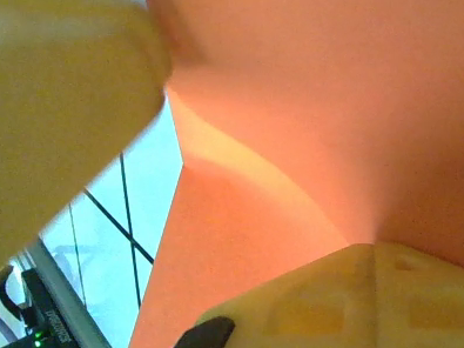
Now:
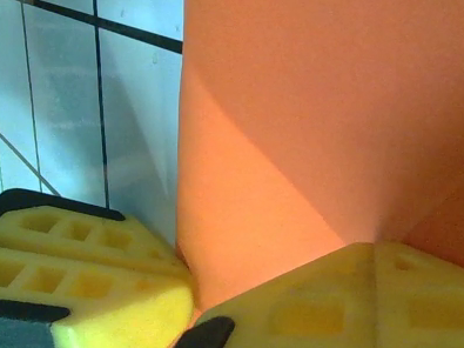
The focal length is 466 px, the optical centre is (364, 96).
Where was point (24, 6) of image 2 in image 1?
hidden
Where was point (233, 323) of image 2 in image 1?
on the gripper
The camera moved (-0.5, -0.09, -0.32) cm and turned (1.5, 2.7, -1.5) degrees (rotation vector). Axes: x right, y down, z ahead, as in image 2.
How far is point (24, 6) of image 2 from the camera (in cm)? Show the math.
Same point in image 1: hidden, so can't triangulate
Depth by eye ≈ 23.7 cm
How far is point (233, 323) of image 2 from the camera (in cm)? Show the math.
Same point in image 1: it moves with the camera, so can't triangulate
Depth by eye ≈ 6.3 cm
